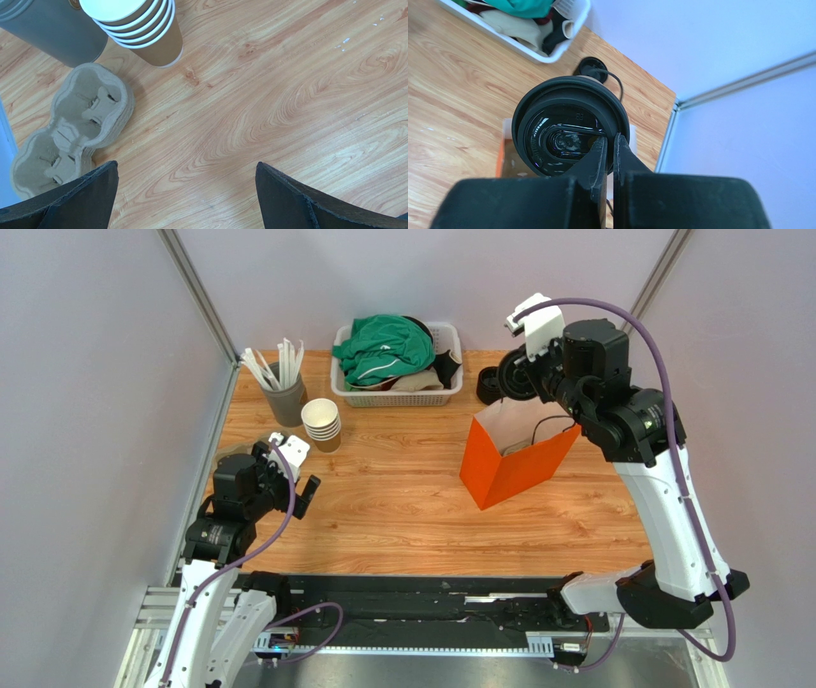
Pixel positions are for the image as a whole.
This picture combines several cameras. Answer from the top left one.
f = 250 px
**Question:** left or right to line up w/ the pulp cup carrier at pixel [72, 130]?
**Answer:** left

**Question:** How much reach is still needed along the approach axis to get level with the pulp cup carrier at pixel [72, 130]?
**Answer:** 13.6 centimeters

